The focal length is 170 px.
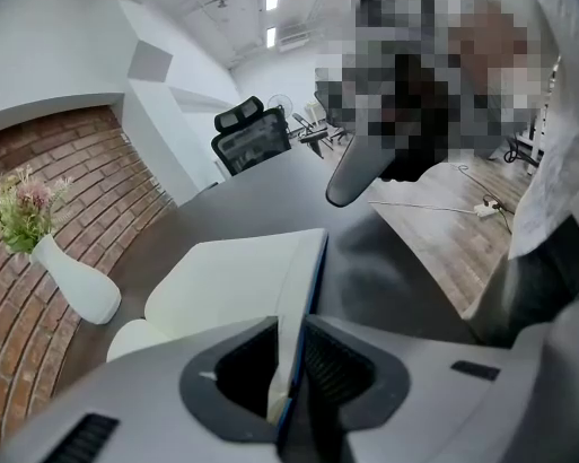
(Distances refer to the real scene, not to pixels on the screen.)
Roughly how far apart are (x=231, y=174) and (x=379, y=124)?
1.129m

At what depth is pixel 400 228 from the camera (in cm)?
98.9

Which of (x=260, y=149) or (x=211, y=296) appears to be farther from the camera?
(x=260, y=149)

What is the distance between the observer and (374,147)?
104 mm

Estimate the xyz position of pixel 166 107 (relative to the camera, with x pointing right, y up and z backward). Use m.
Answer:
(-0.756, 0.771, -0.779)

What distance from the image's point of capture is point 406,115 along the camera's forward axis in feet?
0.283

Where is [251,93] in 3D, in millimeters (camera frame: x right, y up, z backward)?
(-980, 3580, -3646)

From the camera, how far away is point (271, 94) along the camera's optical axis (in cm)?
371.0

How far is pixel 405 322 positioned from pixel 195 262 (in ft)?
0.817

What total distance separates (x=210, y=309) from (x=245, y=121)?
47.82 inches

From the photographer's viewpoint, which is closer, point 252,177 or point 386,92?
point 386,92

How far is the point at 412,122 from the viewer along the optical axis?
8.9 cm

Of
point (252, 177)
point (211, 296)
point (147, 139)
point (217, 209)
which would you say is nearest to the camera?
point (211, 296)

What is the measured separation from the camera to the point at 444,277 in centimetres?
64.5

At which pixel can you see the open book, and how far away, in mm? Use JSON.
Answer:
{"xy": [226, 287], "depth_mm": 162}

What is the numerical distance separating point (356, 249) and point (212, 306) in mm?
149

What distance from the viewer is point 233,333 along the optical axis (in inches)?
3.15

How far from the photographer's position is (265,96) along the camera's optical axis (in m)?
3.733
